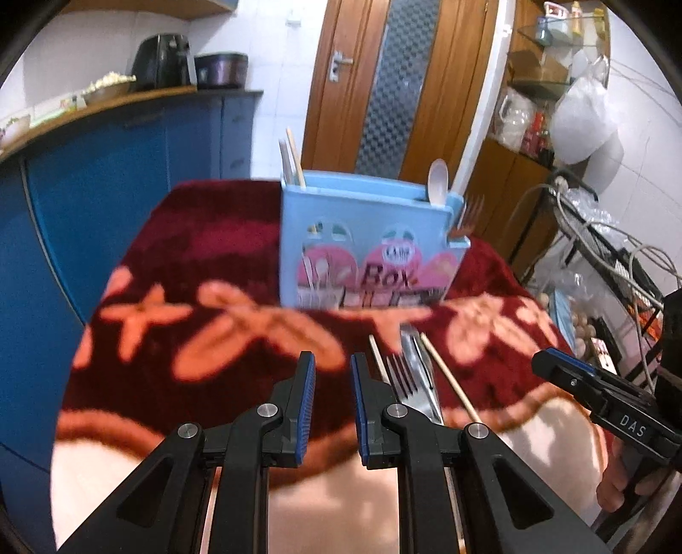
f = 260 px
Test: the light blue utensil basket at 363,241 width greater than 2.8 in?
yes

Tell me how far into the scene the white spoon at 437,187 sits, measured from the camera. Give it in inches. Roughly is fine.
10 in

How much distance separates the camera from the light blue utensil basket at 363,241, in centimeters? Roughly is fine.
21 cm

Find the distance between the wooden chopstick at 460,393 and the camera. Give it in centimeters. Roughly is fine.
19 cm

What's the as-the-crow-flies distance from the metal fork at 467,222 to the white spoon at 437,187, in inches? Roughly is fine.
3 in

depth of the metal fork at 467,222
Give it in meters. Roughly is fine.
0.20 m

